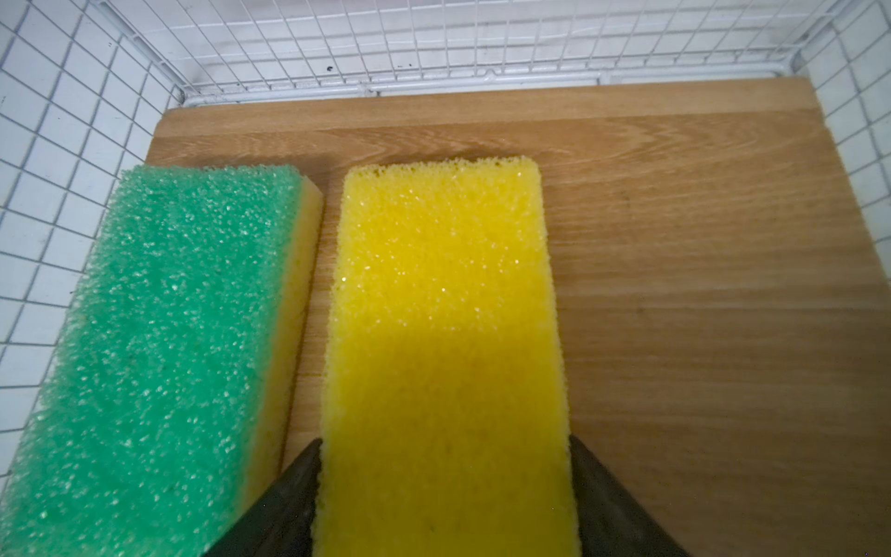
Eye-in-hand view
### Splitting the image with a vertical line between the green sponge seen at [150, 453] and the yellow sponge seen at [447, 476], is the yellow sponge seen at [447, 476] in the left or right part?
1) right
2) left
1)

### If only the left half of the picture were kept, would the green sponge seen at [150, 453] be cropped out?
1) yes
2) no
2)

